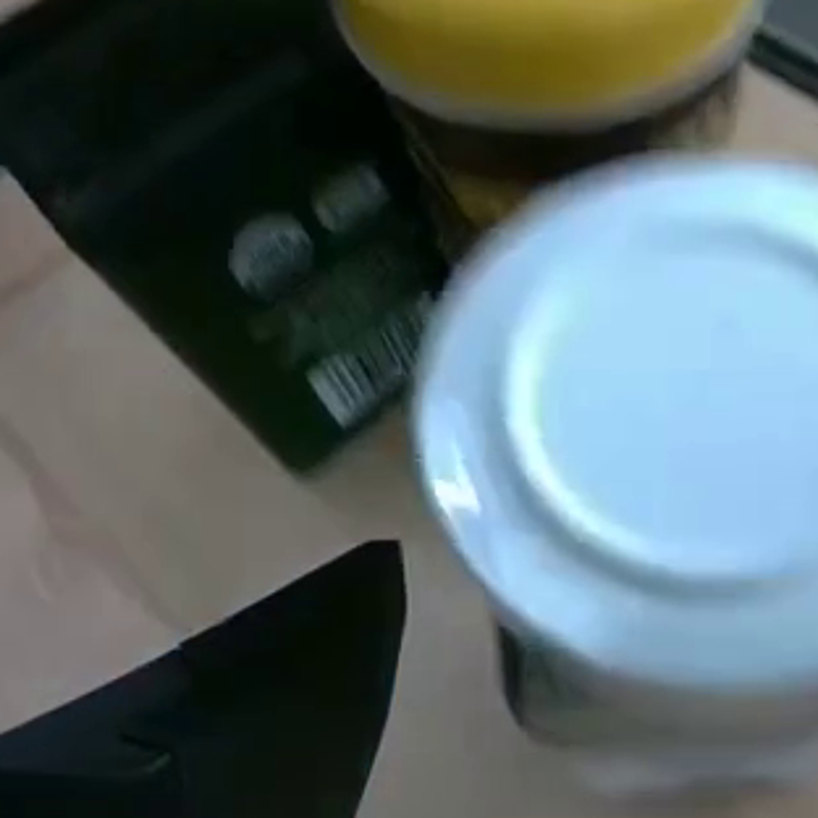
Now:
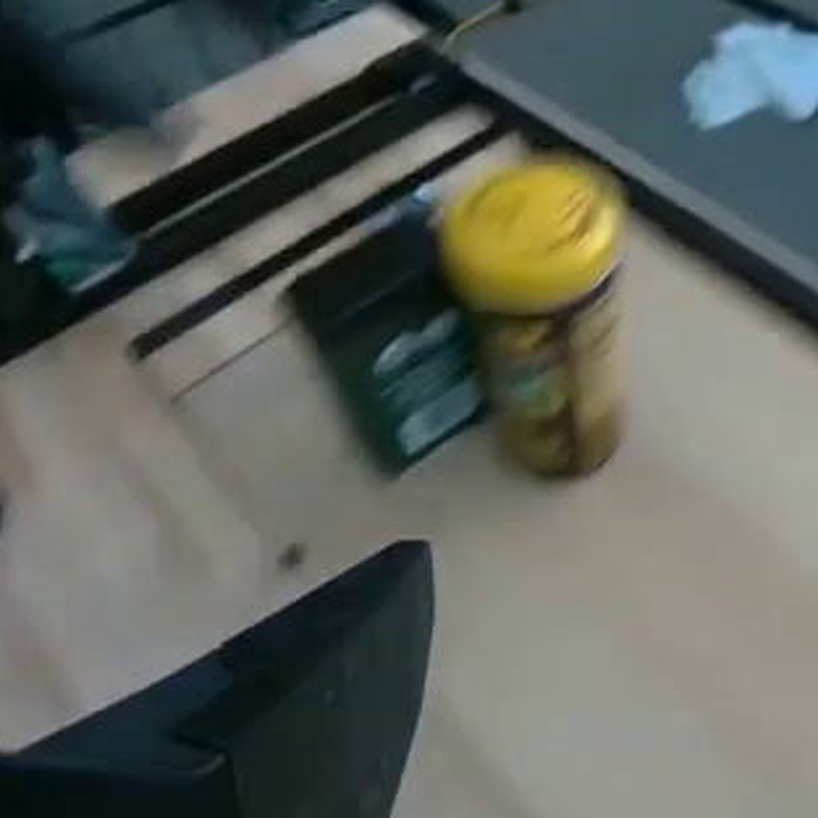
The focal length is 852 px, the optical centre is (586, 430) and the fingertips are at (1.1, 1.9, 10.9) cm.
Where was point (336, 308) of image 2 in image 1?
[130, 142]
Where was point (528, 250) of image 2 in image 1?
out of view
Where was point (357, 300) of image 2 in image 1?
[171, 129]
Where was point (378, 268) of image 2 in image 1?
[210, 64]
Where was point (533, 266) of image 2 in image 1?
out of view
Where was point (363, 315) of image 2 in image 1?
[183, 173]
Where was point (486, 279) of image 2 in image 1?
[445, 35]
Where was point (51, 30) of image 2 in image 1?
out of view
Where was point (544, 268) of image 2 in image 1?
[582, 5]
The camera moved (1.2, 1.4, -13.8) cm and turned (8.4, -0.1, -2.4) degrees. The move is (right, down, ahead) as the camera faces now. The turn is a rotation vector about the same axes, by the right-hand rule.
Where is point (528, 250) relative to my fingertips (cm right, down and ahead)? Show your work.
In image 1: out of view, so can't triangulate
Depth ~ 22.9 cm
Right of the camera = (x - centre x) * depth / focal length = (528 - 586) * 22.9 / 852 = -1.6 cm
Down from the camera = (y - centre y) * depth / focal length = (250 - 430) * 22.9 / 852 = -4.8 cm
From the fingertips = (right, down, depth) - fingertips = (-1.6, -4.8, 22.9) - (1.1, 1.9, 10.9) = (-2.7, -6.7, 12.0) cm
Between the fingers? no
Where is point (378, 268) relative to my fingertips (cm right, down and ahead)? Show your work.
In image 1: (210, 64)
Lens distortion: small
Corrected for the turn = (210, 64) rotated by (-8.4, 0.1, 2.4) degrees = (243, 190)
Parallax in x = 243 - 378 = -135 px
Pixels from centre = 243 - 586 = -343 px
Depth = (focal length * move right - pixels from centre * move ahead) / parallax = (852 * 1.2 - (-343) * (-13.8)) / (-135) = (1022.4 - 4733.4) / (-135) = -3711 / (-135) = 27.5 cm
Right of the camera = (x - centre x) * depth / focal length = (378 - 586) * 27.5 / 852 = -6.7 cm
Down from the camera = (y - centre y) * depth / focal length = (268 - 430) * 27.5 / 852 = -5.2 cm
From the fingertips = (right, down, depth) - fingertips = (-6.7, -5.2, 27.5) - (1.1, 1.9, 10.9) = (-7.8, -7.1, 16.6) cm
Between the fingers? no
